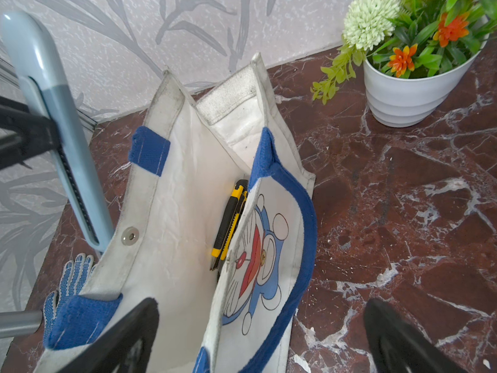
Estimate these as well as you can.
Distance from the jaw tips to the white flower pot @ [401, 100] along the approach axis?
[A] 36.5cm
[B] 24.4cm
[C] 54.6cm
[B] 24.4cm
Which one, up or down in the camera frame, makes the tool point straight at the white flower pot?
[A] up
[B] down
[A] up
Is the tool tip left of the white flower pot?
[A] Yes
[B] No
[A] Yes
